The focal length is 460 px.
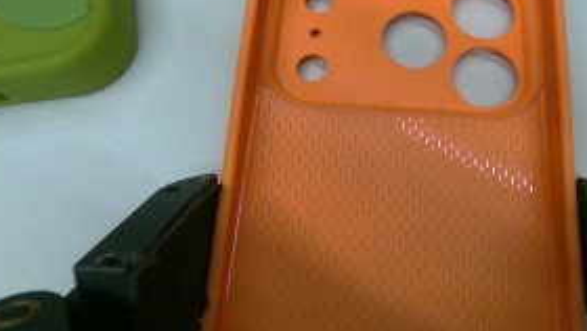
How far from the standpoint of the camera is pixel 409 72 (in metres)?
0.10

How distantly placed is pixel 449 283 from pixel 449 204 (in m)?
0.01

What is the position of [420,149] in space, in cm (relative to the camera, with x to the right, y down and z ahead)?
(2.6, -0.3, 9.2)

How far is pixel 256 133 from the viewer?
0.10 m

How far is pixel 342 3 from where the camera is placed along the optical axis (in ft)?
0.34

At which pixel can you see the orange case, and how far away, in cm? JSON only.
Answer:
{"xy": [397, 231], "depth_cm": 8.7}

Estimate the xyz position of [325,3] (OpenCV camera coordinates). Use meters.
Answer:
(0.008, -0.039, 0.109)

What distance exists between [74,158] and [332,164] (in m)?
0.07

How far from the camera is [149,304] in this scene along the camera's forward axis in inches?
2.53

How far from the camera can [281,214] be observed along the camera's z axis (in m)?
0.09

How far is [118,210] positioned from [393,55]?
72 millimetres

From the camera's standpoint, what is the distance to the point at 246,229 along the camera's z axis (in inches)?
3.56

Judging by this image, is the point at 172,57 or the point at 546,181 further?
the point at 172,57

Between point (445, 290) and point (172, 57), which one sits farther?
point (172, 57)

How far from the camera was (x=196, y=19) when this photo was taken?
0.13 meters

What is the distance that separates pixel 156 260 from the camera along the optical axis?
0.07 meters
